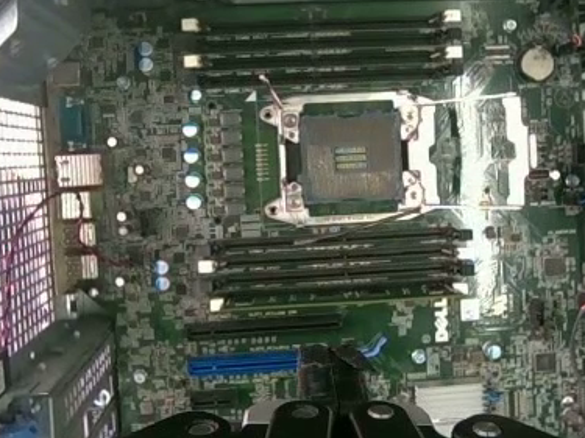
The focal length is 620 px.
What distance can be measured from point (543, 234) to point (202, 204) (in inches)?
8.06

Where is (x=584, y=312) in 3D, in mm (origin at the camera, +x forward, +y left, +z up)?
(358, -170, -54)

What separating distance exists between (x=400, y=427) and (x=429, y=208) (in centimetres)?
26.5

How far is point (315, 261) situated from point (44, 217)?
0.491 ft

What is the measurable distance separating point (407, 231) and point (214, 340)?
13.0 cm

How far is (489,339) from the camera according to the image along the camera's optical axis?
37.3 cm

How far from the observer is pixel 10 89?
0.27 metres

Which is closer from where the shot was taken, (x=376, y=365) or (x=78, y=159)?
(x=78, y=159)

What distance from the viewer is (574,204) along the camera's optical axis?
1.204 feet

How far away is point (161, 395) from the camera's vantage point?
14.48 inches

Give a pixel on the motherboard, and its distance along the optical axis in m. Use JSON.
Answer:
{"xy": [507, 248], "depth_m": 0.368}

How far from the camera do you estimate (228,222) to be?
1.176ft

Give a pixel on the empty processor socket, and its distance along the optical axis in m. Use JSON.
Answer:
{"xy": [343, 158], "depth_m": 0.356}

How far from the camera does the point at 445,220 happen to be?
0.36 meters

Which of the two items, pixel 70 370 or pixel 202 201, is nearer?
pixel 70 370

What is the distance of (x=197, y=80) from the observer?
13.38 inches

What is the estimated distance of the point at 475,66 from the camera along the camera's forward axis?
1.167 feet

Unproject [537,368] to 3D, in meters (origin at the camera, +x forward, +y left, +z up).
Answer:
(0.376, -0.149, -0.091)

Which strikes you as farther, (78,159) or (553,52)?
(553,52)
